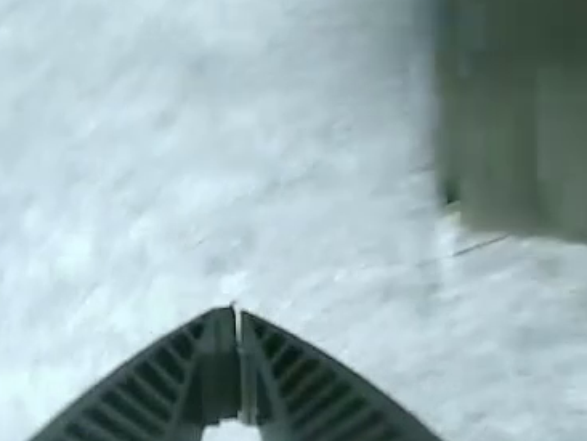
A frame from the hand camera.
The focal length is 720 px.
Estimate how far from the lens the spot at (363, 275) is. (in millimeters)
216 millimeters
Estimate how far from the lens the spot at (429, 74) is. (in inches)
7.9 inches
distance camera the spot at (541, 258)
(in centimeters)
20.9 centimeters
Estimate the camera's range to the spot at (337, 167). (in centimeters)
20.9 centimeters
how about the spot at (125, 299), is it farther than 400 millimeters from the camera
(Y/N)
N
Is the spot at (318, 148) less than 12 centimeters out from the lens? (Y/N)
N
